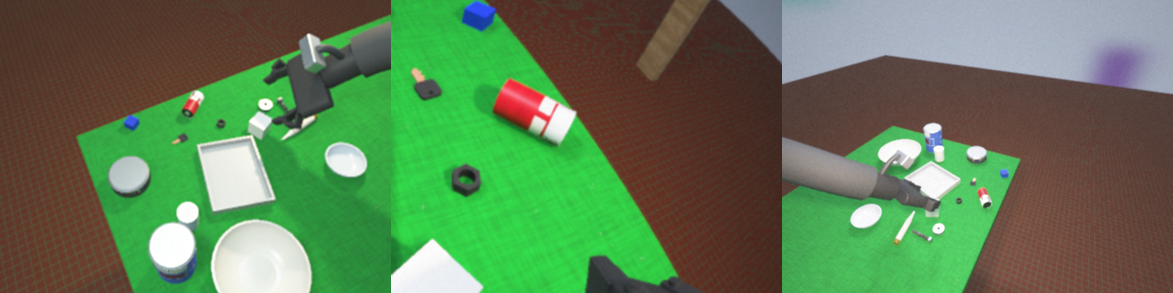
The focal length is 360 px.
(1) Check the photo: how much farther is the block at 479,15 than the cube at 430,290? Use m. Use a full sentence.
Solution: Taking the cube at 430,290 as the reference, the block at 479,15 is farther away by 0.195 metres.
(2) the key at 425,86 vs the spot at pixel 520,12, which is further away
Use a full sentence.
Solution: For the key at 425,86 versus the spot at pixel 520,12, the deeper object is the spot at pixel 520,12.
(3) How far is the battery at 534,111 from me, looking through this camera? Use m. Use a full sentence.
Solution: The battery at 534,111 lies at roughly 0.278 metres from the camera.
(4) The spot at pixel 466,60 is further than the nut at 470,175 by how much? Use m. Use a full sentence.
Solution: The additional distance from the camera to the spot at pixel 466,60, beyond the nut at 470,175, is 0.080 metres.
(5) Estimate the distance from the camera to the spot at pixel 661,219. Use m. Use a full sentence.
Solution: Judging by eye, the spot at pixel 661,219 is 1.497 metres from the camera.
